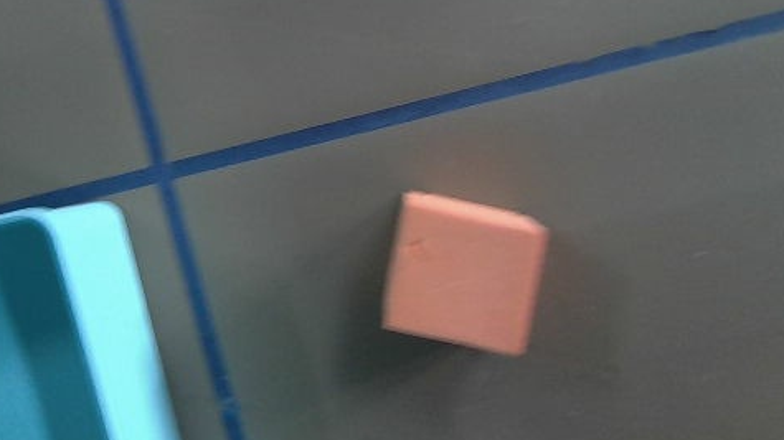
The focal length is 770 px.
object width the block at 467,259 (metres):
0.069
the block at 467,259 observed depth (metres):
0.359
